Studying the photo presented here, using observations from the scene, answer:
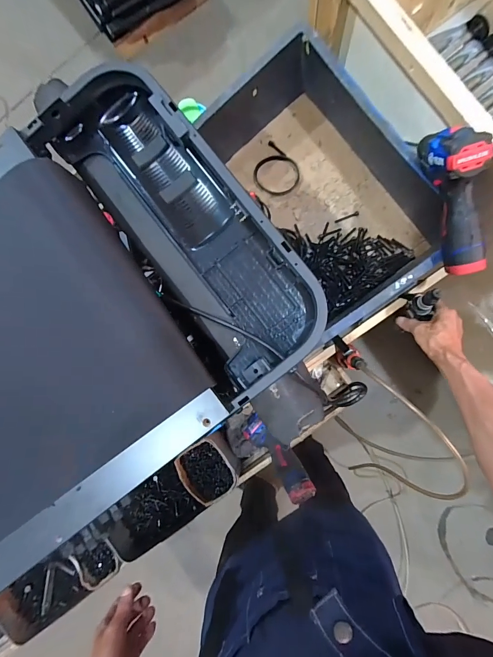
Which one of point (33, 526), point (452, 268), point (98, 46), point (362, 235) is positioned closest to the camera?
point (33, 526)

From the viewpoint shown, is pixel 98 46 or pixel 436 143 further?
pixel 98 46

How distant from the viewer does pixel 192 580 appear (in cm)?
135.5

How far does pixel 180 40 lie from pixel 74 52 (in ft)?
1.564

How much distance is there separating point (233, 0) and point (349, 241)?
1.436 m

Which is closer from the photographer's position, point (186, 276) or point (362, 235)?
point (186, 276)

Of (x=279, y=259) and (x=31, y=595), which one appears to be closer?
(x=279, y=259)

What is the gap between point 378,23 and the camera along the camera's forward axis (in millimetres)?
506

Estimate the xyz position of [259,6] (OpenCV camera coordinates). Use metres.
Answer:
(0.055, -1.396, 1.447)

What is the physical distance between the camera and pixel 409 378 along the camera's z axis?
4.113 feet

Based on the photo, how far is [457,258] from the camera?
0.509m

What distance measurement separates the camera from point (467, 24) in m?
0.935

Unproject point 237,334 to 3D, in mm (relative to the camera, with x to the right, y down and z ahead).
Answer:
(-13, 8, 472)

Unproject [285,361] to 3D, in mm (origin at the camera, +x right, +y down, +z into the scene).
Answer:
(49, 43, 426)

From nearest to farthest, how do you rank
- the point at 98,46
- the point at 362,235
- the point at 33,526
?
the point at 33,526
the point at 362,235
the point at 98,46

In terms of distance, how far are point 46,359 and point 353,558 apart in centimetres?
73.2

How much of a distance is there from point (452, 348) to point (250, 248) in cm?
37.8

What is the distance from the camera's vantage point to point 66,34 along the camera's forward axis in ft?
4.736

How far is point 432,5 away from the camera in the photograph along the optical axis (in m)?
0.826

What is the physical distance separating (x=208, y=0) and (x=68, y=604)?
2.123 metres

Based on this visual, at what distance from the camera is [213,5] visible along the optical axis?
141.5 cm

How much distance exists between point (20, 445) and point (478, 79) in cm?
150.0

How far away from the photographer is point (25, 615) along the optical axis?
0.763m
